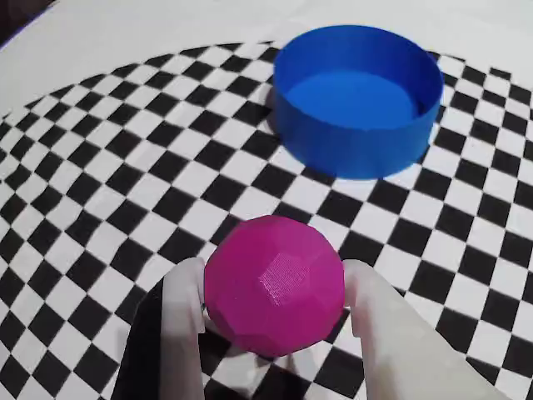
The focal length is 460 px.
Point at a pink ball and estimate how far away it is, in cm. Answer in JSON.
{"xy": [275, 275], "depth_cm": 11.1}
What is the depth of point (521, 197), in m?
0.244
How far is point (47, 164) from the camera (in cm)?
26.4
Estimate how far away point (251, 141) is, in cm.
27.3
